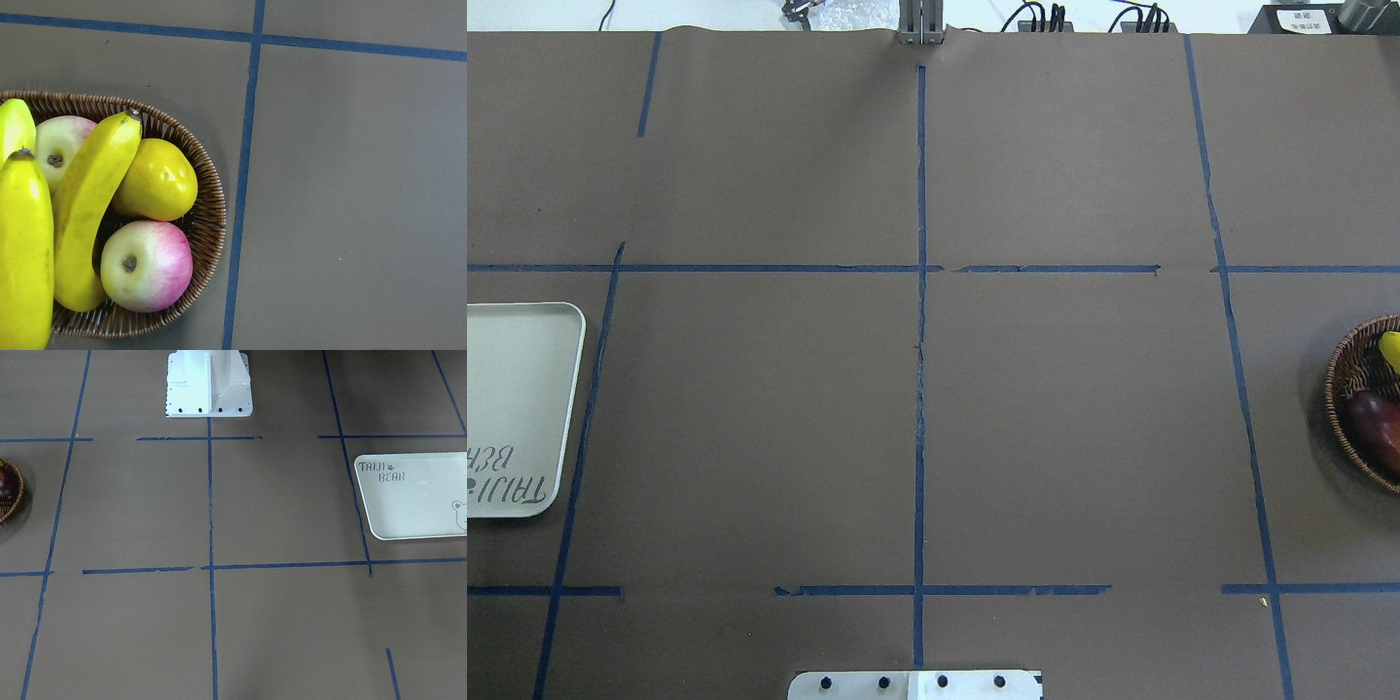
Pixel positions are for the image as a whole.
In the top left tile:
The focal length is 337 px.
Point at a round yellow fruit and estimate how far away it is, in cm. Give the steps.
Location: (156, 179)
Edges: (145, 217), (178, 149)
Apparent span = √((178 − 145)² + (217 − 149)²) = 76 px
True span ≈ 6.8 cm
Distance = focal length × true span / apparent span = 337 × 6.8 / 76 = 30.2 cm
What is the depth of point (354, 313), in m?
0.363
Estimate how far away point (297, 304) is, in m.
0.365
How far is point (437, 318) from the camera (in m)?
0.362
